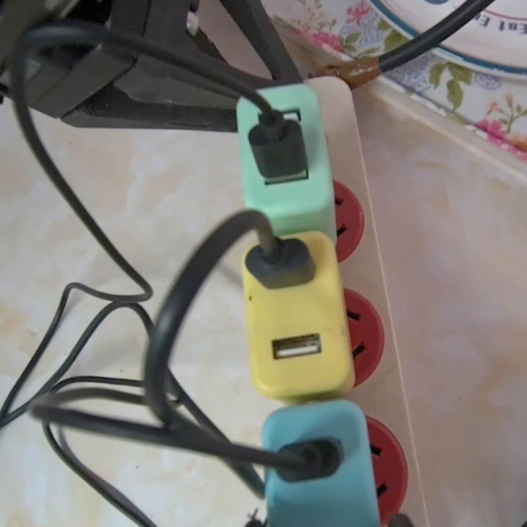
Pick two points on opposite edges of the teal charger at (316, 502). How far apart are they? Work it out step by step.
Actual size ≈ 2.4 cm
Endpoints: (267, 507), (376, 498)
Size in pixels = √((376 - 267)² + (507 - 498)²) = 109 px
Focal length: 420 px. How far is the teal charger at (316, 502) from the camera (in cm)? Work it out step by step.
Depth = focal length × actual size / size in pixels = 420 × 2.4 / 109 = 9.2 cm
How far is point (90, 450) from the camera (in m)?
0.180
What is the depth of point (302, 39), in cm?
22.1
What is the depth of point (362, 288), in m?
0.162
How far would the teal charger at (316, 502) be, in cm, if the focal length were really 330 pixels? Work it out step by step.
Depth = focal length × actual size / size in pixels = 330 × 2.4 / 109 = 7.3 cm
